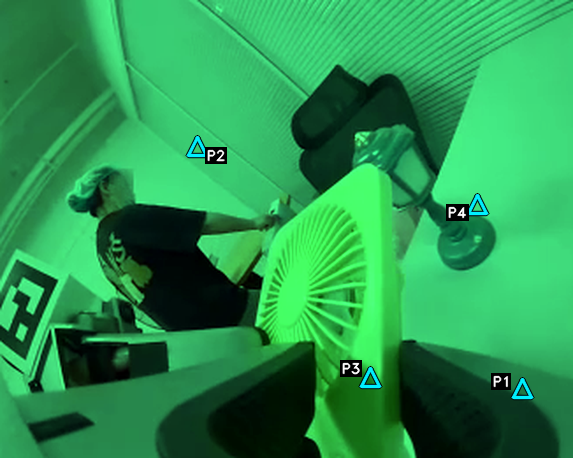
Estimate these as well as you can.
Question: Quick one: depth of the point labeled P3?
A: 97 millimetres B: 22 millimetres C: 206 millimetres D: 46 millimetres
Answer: A

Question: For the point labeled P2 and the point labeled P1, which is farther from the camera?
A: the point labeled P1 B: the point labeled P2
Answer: B

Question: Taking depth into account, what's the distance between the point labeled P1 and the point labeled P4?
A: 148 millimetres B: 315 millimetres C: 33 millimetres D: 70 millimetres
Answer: B

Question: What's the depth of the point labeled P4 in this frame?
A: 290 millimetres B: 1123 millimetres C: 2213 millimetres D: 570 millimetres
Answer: A

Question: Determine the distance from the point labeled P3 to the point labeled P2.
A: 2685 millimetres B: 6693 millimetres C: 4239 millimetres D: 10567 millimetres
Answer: A

